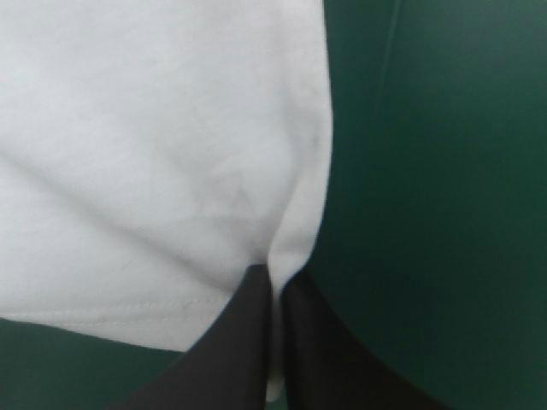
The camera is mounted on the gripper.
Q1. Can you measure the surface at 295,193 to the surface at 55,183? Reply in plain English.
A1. The real-world distance between the surface at 295,193 and the surface at 55,183 is approximately 0.064 metres.

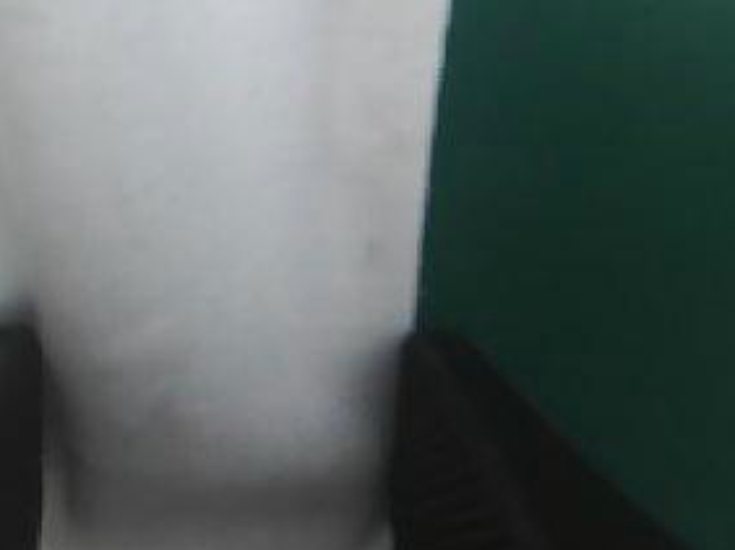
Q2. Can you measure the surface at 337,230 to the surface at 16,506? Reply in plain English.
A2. The real-world distance between the surface at 337,230 and the surface at 16,506 is approximately 0.036 metres.

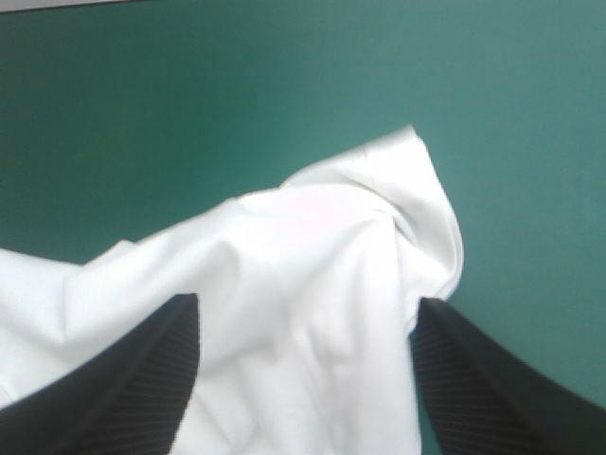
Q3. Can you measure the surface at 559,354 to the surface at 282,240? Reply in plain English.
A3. The real-world distance between the surface at 559,354 and the surface at 282,240 is approximately 0.130 metres.

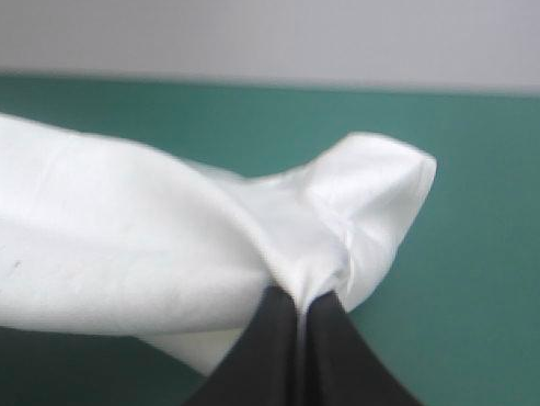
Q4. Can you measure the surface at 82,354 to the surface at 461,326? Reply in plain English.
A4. The real-world distance between the surface at 82,354 and the surface at 461,326 is approximately 0.267 metres.

